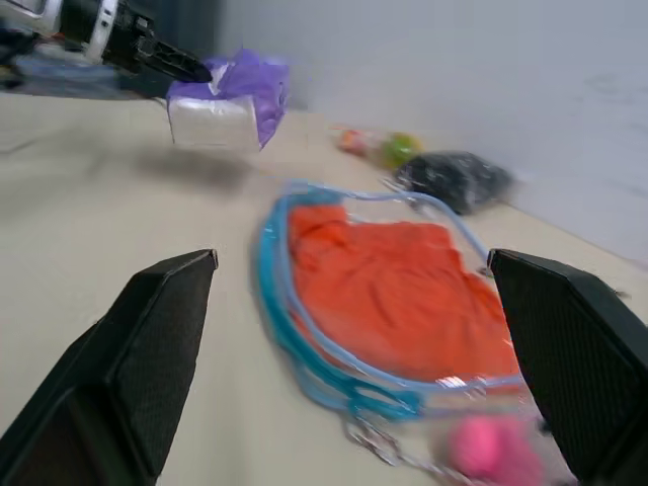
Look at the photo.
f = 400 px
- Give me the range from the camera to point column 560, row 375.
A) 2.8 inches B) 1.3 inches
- A
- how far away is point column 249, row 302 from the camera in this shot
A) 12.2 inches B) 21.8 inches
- A
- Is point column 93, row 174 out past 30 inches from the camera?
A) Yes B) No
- B
